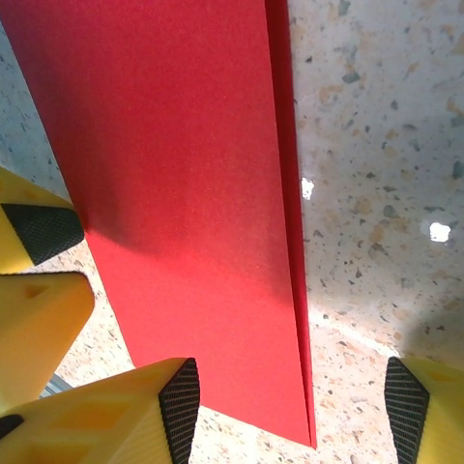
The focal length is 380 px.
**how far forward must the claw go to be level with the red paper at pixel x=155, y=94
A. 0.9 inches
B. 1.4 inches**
B

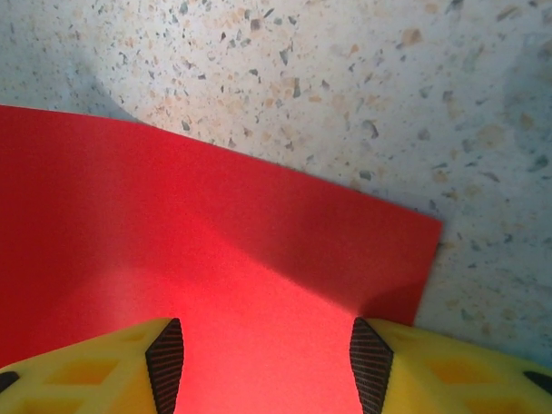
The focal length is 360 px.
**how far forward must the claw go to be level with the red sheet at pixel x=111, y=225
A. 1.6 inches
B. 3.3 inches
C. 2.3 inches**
C

